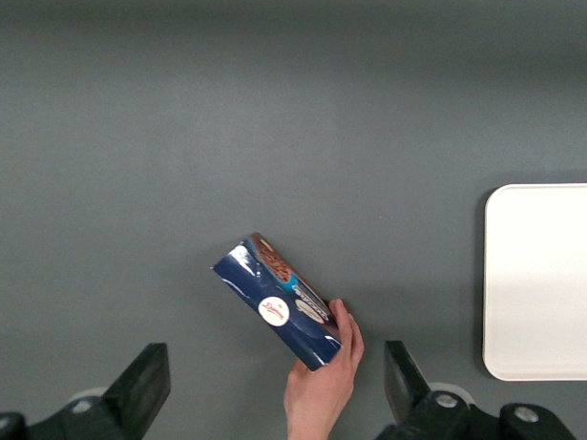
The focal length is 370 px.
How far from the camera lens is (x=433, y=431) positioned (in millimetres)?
87

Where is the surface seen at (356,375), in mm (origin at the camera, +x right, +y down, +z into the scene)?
(92, 226, 532)

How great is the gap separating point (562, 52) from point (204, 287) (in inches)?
23.10

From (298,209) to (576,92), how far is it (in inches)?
16.15

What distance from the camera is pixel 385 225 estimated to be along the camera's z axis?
51.4cm

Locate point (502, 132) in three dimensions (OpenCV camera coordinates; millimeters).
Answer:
(287, -120, 500)

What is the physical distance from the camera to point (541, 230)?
0.506m

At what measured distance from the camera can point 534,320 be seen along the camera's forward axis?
0.516 m

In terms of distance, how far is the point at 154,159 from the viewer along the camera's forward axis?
0.514 metres

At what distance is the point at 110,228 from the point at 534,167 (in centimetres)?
59.5

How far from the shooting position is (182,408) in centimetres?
54.4

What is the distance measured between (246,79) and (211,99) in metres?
0.055

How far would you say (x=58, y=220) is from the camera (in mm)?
524

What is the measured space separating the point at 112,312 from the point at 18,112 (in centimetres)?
30.6

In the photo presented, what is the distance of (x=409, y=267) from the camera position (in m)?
0.518

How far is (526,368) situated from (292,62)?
544mm

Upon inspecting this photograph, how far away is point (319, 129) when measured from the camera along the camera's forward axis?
507mm

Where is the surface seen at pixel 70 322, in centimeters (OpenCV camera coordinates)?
(-32.2, 14.7, 53.5)
